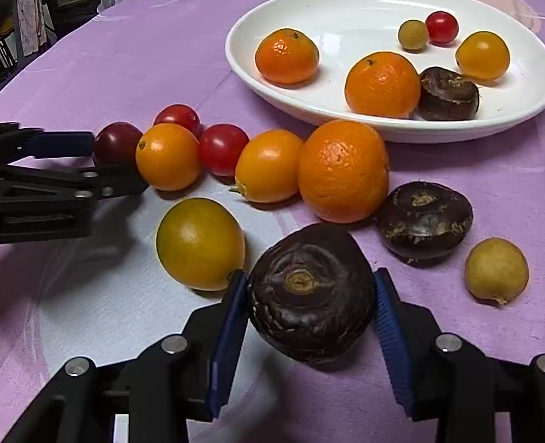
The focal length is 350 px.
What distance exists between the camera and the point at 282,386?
124 millimetres

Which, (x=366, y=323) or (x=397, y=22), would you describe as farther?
(x=397, y=22)

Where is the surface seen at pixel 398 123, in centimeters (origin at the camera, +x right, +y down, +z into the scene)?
(5.8, -4.5, 14.8)

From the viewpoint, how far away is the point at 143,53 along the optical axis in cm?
32.6

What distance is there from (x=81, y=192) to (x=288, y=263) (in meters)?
0.095

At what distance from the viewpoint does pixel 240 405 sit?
0.122 meters

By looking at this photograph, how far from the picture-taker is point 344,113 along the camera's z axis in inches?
6.14

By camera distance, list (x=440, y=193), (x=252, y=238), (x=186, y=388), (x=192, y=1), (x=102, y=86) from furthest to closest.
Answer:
(x=192, y=1)
(x=102, y=86)
(x=252, y=238)
(x=440, y=193)
(x=186, y=388)

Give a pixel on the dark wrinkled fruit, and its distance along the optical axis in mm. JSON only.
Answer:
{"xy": [311, 293], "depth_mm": 105}

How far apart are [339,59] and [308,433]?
0.249 m

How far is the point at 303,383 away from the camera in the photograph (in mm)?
123

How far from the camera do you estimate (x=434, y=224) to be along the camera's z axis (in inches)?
5.00

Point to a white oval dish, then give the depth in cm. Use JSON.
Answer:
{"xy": [536, 100], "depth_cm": 15.5}

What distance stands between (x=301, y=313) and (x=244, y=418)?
55mm

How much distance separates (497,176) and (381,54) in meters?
0.096

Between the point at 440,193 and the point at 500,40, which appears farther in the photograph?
the point at 500,40

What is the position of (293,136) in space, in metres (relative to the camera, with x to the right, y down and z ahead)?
(0.010, -0.041, 0.163)

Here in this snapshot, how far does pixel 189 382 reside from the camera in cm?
7.4

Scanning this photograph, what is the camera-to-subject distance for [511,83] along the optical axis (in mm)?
196
